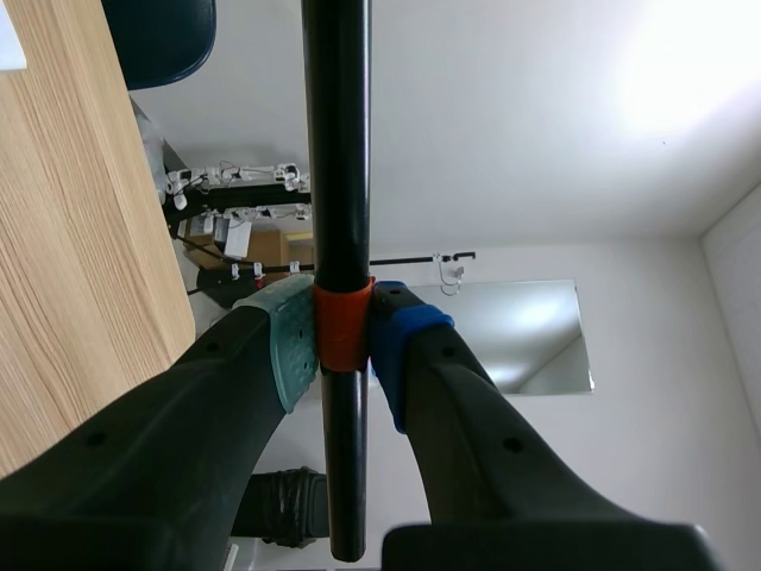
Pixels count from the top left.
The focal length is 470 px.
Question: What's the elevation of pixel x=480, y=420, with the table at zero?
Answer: 32.8 cm.

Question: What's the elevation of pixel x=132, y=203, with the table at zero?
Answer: 0.0 cm.

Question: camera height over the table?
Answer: 32.3 cm.

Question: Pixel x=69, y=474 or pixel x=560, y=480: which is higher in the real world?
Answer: Pixel x=560, y=480.

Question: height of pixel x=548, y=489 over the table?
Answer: 33.5 cm.

